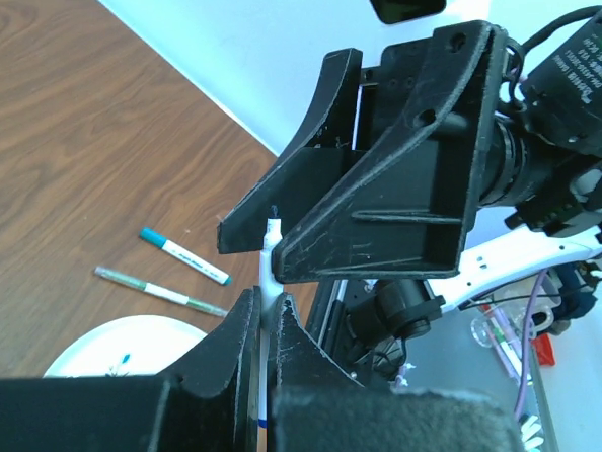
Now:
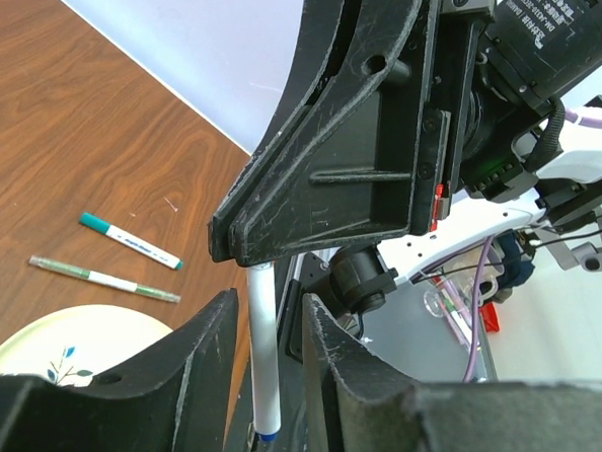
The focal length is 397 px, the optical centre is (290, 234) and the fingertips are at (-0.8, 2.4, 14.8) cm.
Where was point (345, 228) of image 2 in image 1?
[389, 263]
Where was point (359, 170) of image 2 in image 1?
[408, 212]
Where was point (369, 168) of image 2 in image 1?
[422, 210]
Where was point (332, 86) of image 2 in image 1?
[386, 136]
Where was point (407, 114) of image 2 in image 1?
[464, 162]
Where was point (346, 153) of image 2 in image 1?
[394, 195]
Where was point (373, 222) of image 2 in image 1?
[421, 260]
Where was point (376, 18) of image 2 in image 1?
[434, 76]
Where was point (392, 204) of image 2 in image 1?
[441, 244]
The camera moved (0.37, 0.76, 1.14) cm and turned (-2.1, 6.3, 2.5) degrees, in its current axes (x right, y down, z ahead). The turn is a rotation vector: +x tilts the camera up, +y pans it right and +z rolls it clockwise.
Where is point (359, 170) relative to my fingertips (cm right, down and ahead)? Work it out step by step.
In image 1: (408, 212)
Lens distortion: small
With the camera's turn undone = (408, 212) rotated by (2.1, -6.3, -2.5) degrees = (361, 194)
Shift in y = 194 - 170 = 24 px
Pixels from centre = 194 - 234 = -40 px
Depth = (focal length * move down - pixels from centre * move ahead) / shift = (397 * 0.76 - (-40) * 1.14) / 24 = (301.72 - (-45.6)) / 24 = 347.32 / 24 = 14.5 cm
Right of the camera = (x - centre x) * depth / focal length = (359 - 290) * 14.5 / 397 = 2.5 cm
Down from the camera = (y - centre y) * depth / focal length = (170 - 234) * 14.5 / 397 = -2.3 cm
From the fingertips = (right, down, depth) - fingertips = (2.5, -2.3, 14.5) - (-0.8, 2.4, 14.8) = (3.3, -4.7, -0.3) cm
If I closed now, would that point be between the fingertips? no
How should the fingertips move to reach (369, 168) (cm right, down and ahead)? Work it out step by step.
In image 1: (422, 210)
Lens distortion: small
With the camera's turn undone = (422, 210) rotated by (2.1, -6.3, -2.5) degrees = (374, 192)
Shift in y = 192 - 168 = 24 px
Pixels from centre = 192 - 234 = -42 px
Depth = (focal length * move down - pixels from centre * move ahead) / shift = (397 * 0.76 - (-42) * 1.14) / 24 = (301.72 - (-47.88)) / 24 = 349.6 / 24 = 14.6 cm
Right of the camera = (x - centre x) * depth / focal length = (369 - 290) * 14.6 / 397 = 2.9 cm
Down from the camera = (y - centre y) * depth / focal length = (168 - 234) * 14.6 / 397 = -2.4 cm
From the fingertips = (right, down, depth) - fingertips = (2.9, -2.4, 14.6) - (-0.8, 2.4, 14.8) = (3.7, -4.8, -0.2) cm
If I closed now, would that point be between the fingertips? no
